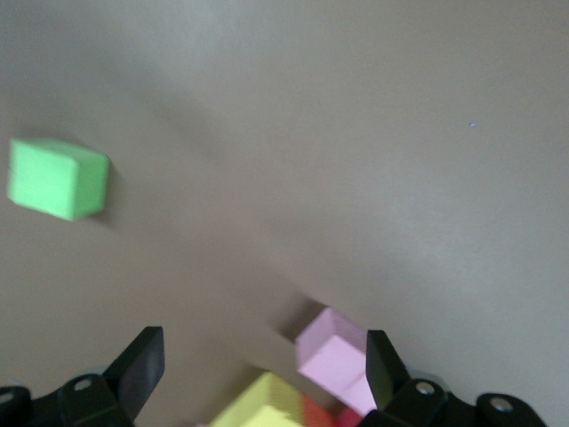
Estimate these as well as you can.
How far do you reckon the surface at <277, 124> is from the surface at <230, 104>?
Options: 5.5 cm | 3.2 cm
5.5 cm
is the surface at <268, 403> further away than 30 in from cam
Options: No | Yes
No
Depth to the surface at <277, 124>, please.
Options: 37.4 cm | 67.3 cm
37.4 cm
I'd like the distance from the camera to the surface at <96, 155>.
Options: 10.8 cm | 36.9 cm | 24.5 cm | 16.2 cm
36.9 cm
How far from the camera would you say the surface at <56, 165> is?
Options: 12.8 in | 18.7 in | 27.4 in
12.8 in
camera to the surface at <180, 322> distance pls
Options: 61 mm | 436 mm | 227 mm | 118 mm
436 mm
